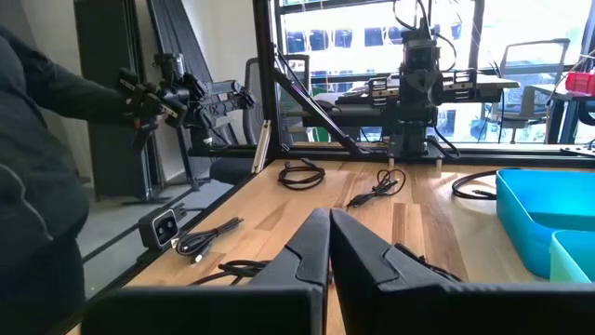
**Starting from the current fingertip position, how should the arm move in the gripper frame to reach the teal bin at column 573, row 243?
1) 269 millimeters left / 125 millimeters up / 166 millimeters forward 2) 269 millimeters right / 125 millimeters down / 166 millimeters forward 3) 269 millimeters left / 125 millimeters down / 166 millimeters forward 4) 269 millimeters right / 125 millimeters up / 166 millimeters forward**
2)

